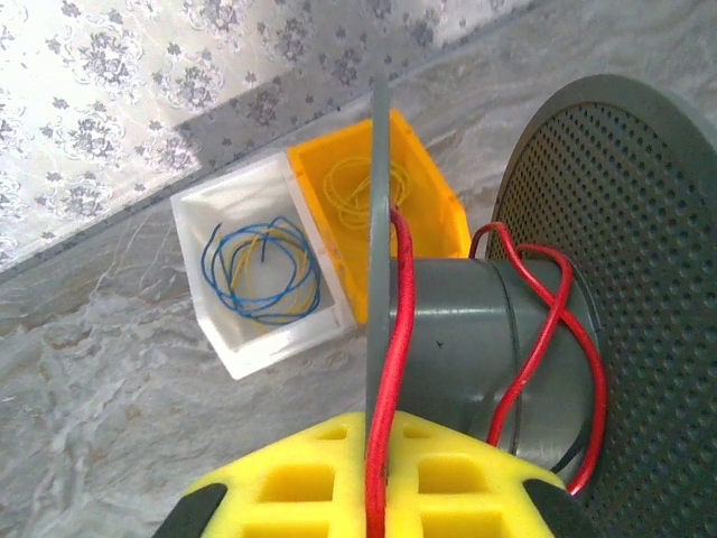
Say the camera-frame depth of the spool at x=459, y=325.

12.4 cm

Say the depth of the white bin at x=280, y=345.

39.0 cm

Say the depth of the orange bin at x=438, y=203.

41.0 cm

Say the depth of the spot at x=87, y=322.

46.7 cm

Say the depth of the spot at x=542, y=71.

54.8 cm

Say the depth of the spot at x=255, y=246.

47.0 cm

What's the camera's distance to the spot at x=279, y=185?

45.6 cm

